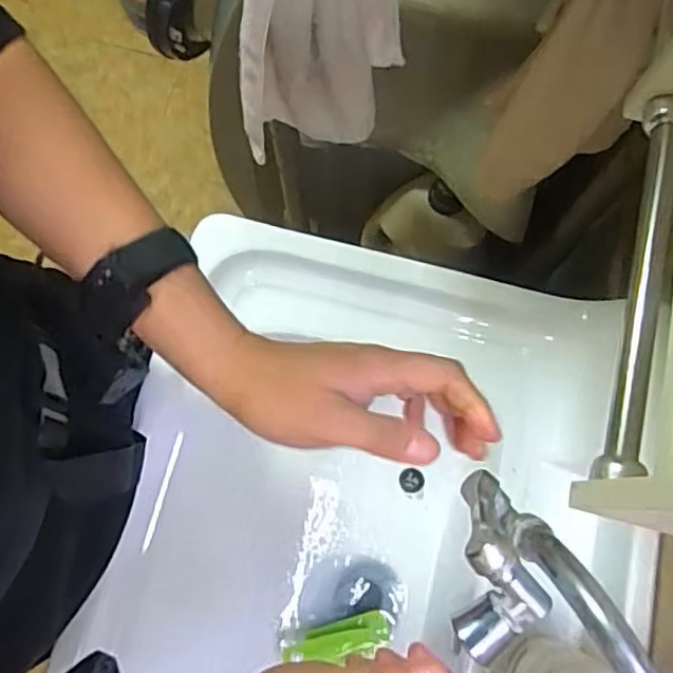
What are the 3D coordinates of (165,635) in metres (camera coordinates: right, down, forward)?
(-0.180, 0.313, 0.745)

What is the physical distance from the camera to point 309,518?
76.3 centimetres

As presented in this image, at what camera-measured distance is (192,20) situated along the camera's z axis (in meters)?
1.12

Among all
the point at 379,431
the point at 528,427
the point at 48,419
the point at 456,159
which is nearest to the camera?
the point at 379,431

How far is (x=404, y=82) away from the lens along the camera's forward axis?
858 millimetres

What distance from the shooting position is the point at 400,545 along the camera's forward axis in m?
0.76

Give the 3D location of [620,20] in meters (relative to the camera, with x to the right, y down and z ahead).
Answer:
(0.202, -0.225, 0.460)

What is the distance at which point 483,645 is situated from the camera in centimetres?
33.2

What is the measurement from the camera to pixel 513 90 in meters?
0.58

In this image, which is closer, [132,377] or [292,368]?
[292,368]

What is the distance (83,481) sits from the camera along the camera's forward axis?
45.9cm

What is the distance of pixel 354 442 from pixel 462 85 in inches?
24.97

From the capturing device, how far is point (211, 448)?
0.77 m

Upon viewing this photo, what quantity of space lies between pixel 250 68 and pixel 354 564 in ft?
1.72

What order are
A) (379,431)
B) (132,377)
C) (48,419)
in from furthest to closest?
(48,419)
(132,377)
(379,431)

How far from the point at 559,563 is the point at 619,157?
521 mm

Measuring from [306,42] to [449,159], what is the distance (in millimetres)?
408

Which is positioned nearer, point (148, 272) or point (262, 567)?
point (148, 272)

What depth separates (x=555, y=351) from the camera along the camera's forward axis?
65.8cm

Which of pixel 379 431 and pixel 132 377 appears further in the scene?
pixel 132 377

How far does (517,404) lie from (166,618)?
43.6 centimetres

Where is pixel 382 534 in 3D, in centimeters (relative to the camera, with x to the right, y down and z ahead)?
(5.2, 21.3, 75.8)

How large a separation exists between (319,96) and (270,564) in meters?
0.50
